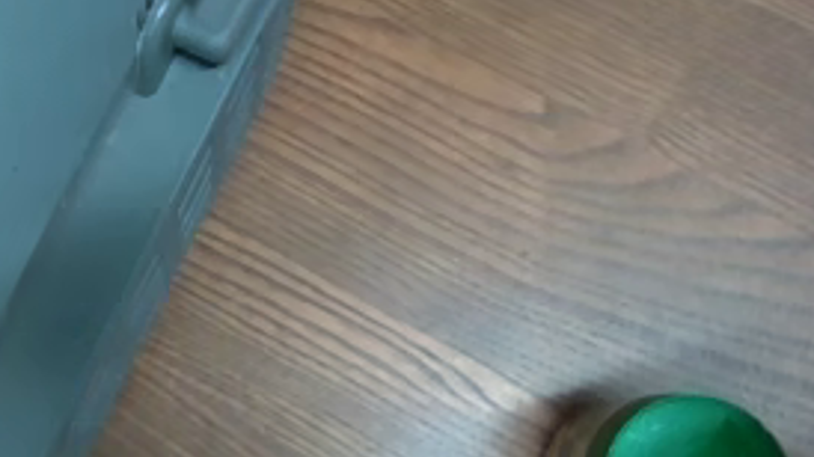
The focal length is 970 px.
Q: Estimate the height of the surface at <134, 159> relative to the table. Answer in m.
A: Its height is 0.271m.
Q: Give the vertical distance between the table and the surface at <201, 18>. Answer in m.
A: It's 0.279m up.
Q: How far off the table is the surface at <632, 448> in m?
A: It's 0.086m up.
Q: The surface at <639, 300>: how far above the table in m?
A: Its height is 0.000m.
